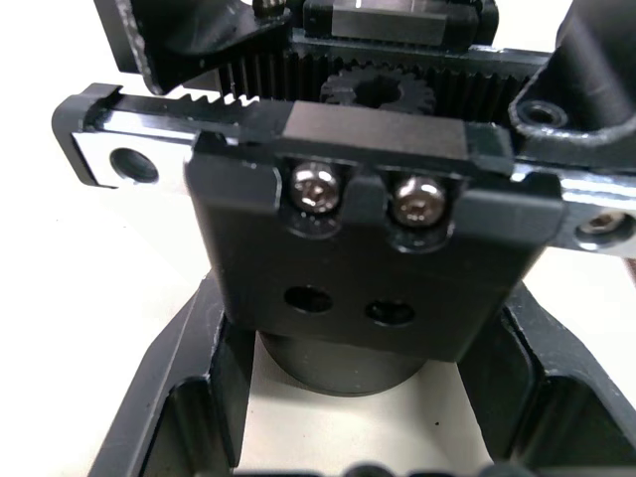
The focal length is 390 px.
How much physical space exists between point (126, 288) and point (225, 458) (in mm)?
60

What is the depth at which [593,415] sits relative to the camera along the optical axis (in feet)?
0.18

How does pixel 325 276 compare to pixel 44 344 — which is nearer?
pixel 325 276

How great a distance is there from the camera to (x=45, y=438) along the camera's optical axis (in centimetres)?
8.3

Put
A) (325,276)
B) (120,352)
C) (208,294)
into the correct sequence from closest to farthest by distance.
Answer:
(325,276), (208,294), (120,352)

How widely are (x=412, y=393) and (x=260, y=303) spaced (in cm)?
5.3

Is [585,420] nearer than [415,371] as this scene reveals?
Yes

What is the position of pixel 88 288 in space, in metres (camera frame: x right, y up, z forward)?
(-0.063, -0.014, 0.107)

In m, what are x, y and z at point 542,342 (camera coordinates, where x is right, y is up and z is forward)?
(0.035, -0.017, 0.061)

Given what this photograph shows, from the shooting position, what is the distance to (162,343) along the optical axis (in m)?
0.06

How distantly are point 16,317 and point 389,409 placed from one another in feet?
0.32

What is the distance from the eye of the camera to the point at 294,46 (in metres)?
0.06

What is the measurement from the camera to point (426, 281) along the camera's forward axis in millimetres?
48

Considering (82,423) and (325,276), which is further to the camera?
(82,423)

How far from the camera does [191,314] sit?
0.223 feet

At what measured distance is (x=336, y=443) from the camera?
0.271ft

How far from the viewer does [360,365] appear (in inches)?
2.84

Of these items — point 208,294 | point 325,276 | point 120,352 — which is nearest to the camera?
point 325,276

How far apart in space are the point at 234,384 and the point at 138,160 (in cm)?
3.9

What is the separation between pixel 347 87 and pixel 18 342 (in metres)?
0.10

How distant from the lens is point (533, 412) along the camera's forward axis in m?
0.06

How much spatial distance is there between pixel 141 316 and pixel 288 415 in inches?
1.80

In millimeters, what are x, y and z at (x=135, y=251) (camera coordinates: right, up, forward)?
(-54, -4, 115)
